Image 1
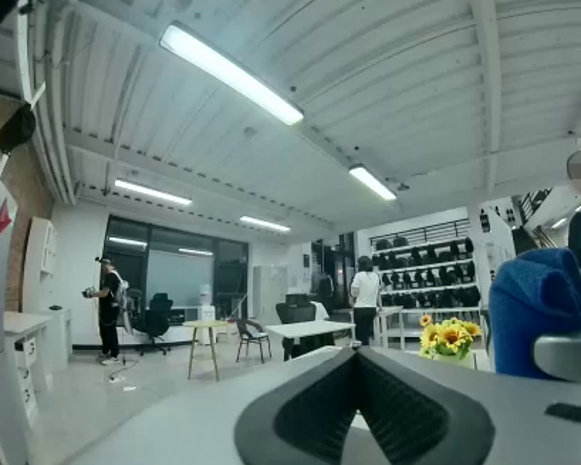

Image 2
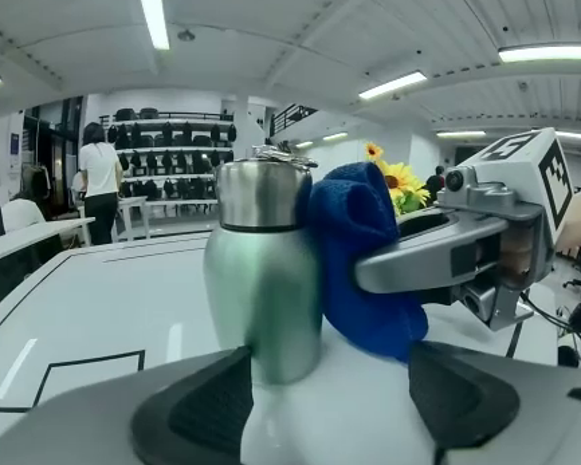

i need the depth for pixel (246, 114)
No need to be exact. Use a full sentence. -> From where the picture was taken, pixel (246, 114) is about 12 feet away.
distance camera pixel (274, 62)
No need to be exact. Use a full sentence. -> The distance between the camera and pixel (274, 62) comes out to 9 feet.
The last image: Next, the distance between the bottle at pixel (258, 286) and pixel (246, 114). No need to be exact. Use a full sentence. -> The estimated distance from pixel (246, 114) to the bottle at pixel (258, 286) is 14 feet.
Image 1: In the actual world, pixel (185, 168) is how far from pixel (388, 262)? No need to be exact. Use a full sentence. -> The distance from pixel (185, 168) to pixel (388, 262) is 13 feet.
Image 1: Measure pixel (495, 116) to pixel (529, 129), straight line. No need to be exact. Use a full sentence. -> The distance from pixel (495, 116) to pixel (529, 129) is 3 feet.
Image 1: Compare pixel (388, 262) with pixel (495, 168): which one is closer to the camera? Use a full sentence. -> Of pixel (388, 262) and pixel (495, 168), the camera is closer to pixel (495, 168).
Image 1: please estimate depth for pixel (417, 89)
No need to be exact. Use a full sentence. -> The camera depth at pixel (417, 89) is 5 feet.
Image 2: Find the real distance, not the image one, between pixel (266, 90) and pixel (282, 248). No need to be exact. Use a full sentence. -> The distance separating pixel (266, 90) and pixel (282, 248) is roughly 14 feet.
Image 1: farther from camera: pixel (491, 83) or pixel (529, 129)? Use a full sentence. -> Comparing pixel (529, 129) and pixel (491, 83), the more distant object is pixel (529, 129).
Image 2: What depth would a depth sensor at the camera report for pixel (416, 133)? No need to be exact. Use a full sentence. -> Relative to the camera, pixel (416, 133) sits at a depth of 12 feet.
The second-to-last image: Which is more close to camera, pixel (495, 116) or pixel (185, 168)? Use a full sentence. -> Out of pixel (495, 116) and pixel (185, 168), closest to the camera is pixel (495, 116).
